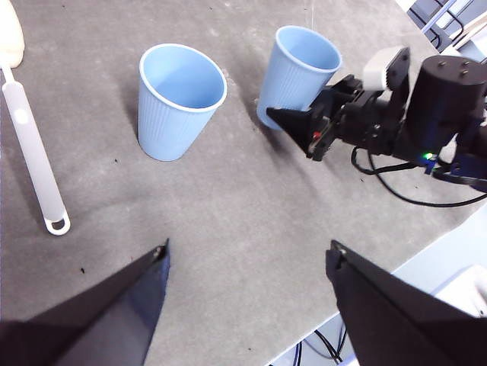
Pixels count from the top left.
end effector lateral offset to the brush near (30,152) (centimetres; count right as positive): -20
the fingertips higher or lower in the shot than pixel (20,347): higher
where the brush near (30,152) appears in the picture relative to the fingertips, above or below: above
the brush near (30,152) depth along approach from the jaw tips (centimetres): 20
